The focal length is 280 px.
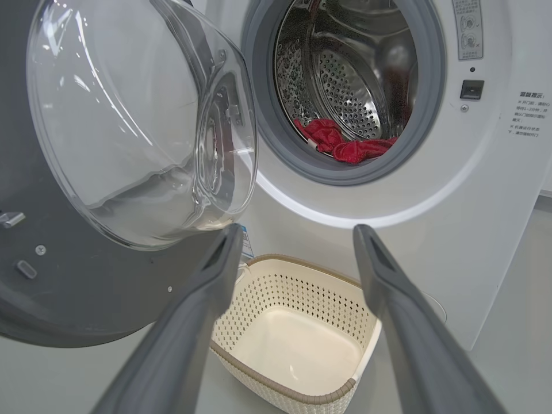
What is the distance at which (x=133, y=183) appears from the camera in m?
0.263

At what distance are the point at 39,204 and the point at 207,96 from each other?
0.664 ft

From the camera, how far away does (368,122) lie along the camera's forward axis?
782mm

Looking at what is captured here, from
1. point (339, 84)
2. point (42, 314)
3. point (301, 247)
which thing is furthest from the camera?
point (339, 84)

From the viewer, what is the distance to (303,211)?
1.836 ft

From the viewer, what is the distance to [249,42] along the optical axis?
0.468m

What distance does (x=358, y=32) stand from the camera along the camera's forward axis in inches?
27.04

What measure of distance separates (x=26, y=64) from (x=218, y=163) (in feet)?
0.644

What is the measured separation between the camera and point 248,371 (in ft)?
1.300

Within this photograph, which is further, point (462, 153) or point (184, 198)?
point (462, 153)

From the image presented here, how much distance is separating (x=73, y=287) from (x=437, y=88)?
42.5 cm

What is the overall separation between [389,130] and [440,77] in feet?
1.433

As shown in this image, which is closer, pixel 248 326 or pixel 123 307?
pixel 123 307

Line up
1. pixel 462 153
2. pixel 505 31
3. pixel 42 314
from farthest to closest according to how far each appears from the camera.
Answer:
pixel 462 153, pixel 505 31, pixel 42 314

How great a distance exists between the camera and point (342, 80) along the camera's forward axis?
0.779m

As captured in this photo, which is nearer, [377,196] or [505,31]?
[505,31]

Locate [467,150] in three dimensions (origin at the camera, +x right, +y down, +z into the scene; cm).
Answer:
(24.0, -7.2, 35.0)

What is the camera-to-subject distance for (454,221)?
0.385 m

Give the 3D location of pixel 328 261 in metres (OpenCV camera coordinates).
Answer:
(0.107, 0.113, 0.578)

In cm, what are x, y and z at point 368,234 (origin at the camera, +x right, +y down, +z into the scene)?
(3.6, 1.0, 10.8)

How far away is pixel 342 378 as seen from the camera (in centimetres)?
49.1

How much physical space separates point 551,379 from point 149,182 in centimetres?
70.8

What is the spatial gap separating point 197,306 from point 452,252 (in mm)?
441
